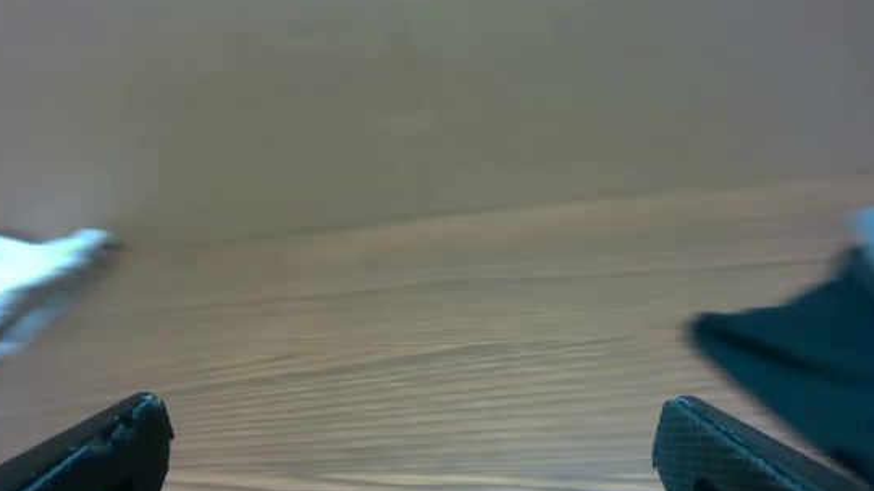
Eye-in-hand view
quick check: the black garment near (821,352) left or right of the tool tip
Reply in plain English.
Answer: Right, that's it.
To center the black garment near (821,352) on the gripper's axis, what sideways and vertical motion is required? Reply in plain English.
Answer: Shift 255 millimeters right and 133 millimeters down.
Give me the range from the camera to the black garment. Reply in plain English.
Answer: The black garment sits about 324 millimeters away.
